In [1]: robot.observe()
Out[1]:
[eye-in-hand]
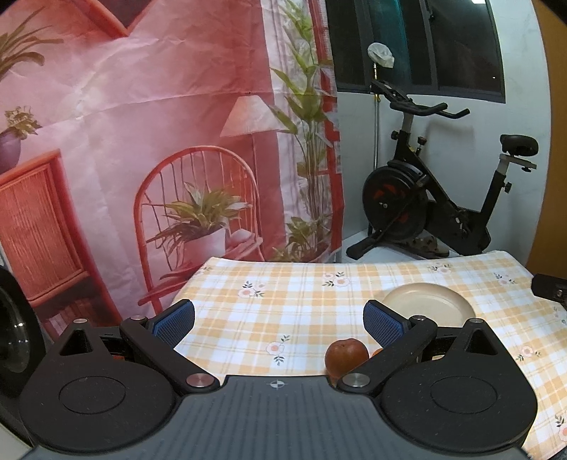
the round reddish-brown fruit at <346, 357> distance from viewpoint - 33.4 centimeters
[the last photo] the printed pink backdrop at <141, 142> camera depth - 53.7 centimeters
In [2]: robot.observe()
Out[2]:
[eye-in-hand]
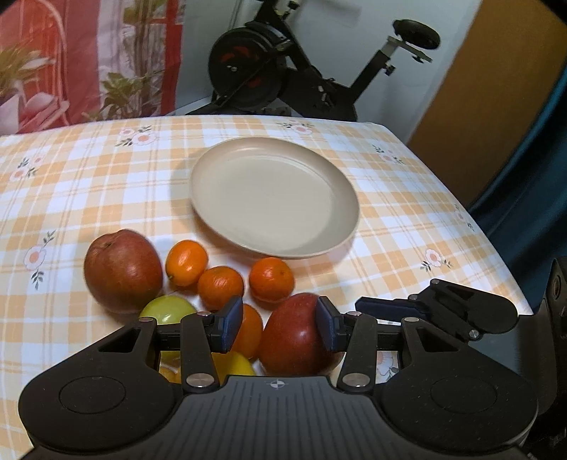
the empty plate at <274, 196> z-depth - 30.9 centimeters
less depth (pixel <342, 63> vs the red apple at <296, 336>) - the red apple at <296, 336>
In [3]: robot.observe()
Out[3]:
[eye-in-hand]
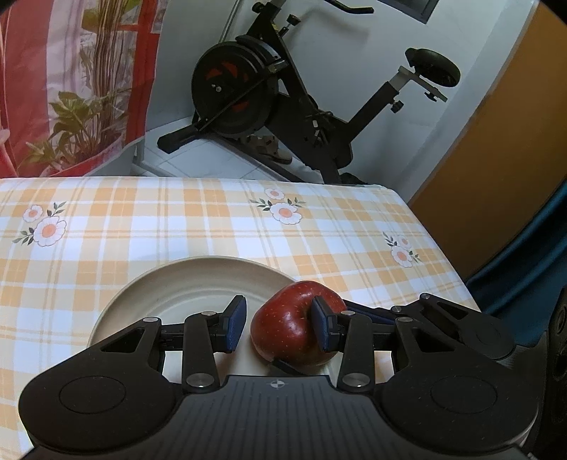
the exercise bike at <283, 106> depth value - 100.7 centimeters
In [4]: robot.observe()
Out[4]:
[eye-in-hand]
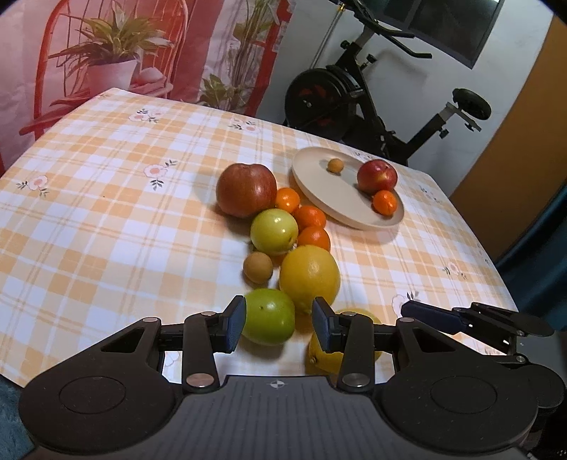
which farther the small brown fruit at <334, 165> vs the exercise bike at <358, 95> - the exercise bike
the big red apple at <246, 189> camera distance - 26.0 centimeters
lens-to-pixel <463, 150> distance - 113.7 centimeters
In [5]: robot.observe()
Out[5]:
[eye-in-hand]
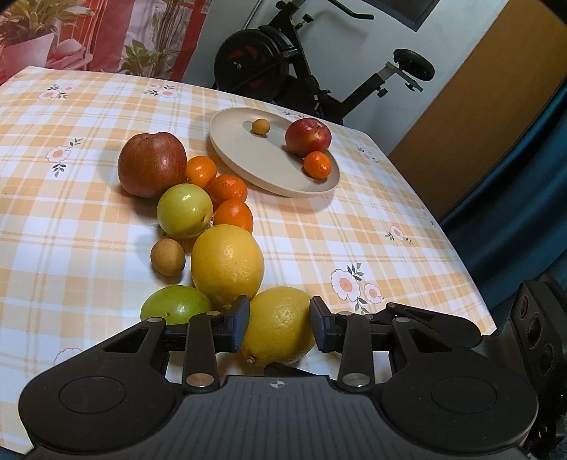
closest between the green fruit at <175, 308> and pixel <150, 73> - the green fruit at <175, 308>
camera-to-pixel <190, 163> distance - 24.4 centimeters
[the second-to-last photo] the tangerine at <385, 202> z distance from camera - 38.2 centimeters
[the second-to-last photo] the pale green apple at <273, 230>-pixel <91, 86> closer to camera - the pale green apple at <273, 230>
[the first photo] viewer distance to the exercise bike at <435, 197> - 122.0 centimeters
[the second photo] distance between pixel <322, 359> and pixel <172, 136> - 35.8 centimeters
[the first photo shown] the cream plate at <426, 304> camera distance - 46.1 centimeters
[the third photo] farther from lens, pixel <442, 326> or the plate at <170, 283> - the plate at <170, 283>
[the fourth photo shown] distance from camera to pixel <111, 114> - 37.5 centimeters
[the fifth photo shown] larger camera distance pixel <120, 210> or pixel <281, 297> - pixel <120, 210>
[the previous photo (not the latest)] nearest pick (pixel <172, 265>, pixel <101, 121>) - pixel <172, 265>
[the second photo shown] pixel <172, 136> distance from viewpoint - 35.1 centimeters
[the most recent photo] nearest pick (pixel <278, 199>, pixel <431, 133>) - pixel <278, 199>
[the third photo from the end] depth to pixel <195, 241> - 24.7 centimeters
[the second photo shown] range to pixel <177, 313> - 16.3 centimeters
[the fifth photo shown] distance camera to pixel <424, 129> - 75.9 centimeters
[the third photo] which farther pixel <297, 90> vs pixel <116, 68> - pixel <297, 90>
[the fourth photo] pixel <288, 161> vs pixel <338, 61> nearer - pixel <288, 161>
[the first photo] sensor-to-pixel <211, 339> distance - 45.6 centimeters
